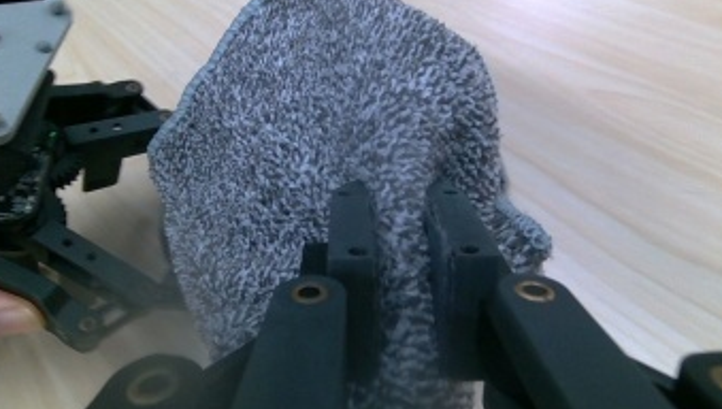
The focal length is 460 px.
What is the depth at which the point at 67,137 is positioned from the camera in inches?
7.49

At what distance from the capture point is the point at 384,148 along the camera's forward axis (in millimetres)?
109

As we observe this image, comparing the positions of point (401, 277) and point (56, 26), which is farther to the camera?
point (56, 26)

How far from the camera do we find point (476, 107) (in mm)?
115

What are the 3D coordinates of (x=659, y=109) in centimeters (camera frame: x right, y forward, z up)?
(13.4, 20.8, 4.3)

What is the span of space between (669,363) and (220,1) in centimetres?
33.7

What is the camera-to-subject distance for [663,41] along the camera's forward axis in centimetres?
22.4

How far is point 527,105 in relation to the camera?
226 millimetres

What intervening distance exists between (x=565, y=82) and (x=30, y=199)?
0.24 metres

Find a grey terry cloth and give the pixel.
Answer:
[329,128]

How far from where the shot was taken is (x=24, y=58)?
0.14 m

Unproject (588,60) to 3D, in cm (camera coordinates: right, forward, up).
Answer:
(11.3, 22.9, 7.2)

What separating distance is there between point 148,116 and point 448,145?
162 millimetres

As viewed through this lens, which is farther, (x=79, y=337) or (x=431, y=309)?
(x=79, y=337)

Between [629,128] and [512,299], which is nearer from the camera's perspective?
[512,299]

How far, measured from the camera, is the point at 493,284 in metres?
0.08

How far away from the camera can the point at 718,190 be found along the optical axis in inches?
7.31

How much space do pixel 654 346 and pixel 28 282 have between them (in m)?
0.22
